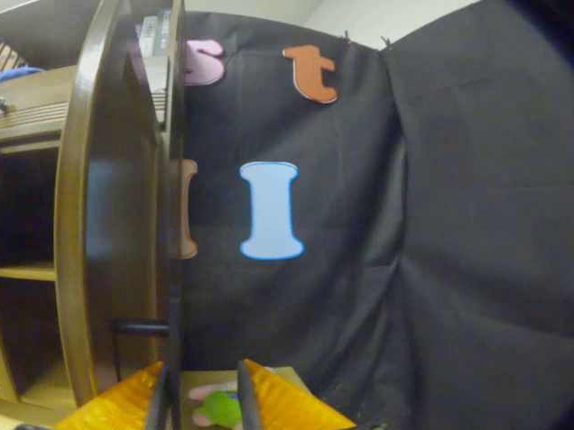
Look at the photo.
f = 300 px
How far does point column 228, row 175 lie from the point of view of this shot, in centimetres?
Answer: 77.5 centimetres from the camera.
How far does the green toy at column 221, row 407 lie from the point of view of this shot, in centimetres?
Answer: 43.3 centimetres from the camera.
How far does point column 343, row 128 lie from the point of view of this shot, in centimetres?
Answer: 92.6 centimetres from the camera.
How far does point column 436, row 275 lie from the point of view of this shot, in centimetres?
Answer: 80.9 centimetres from the camera.
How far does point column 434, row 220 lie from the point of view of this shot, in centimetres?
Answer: 85.0 centimetres from the camera.
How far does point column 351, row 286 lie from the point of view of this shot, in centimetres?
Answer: 90.6 centimetres from the camera.
